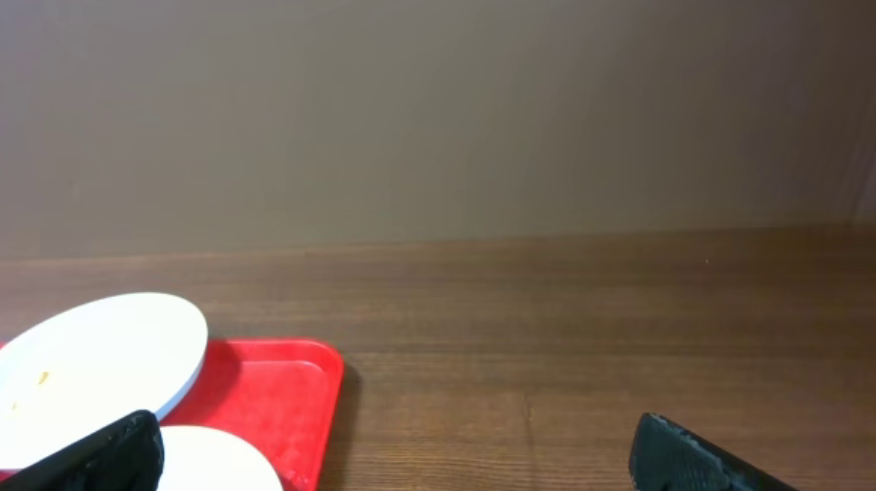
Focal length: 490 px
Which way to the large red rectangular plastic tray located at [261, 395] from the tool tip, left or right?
left
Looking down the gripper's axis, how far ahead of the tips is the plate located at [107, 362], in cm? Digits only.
26.7
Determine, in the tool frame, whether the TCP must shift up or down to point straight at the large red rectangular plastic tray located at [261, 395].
down
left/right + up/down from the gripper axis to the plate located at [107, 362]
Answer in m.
left: 0.249, then down: 0.185
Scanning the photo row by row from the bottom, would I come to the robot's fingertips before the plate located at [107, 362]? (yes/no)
yes
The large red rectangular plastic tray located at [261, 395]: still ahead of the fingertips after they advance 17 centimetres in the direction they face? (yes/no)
yes
